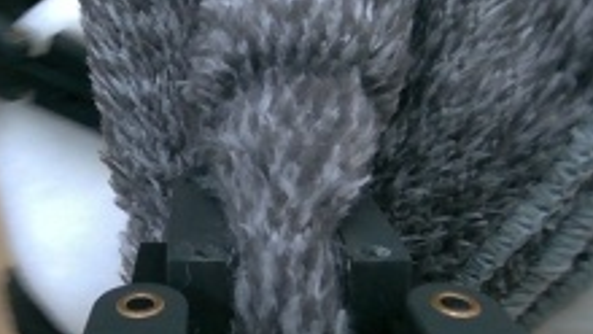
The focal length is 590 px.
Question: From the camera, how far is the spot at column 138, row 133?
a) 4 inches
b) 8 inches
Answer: a) 4 inches

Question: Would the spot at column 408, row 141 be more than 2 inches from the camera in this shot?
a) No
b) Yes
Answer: b) Yes

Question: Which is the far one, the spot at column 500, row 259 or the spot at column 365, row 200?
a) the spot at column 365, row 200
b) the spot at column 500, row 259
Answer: b) the spot at column 500, row 259

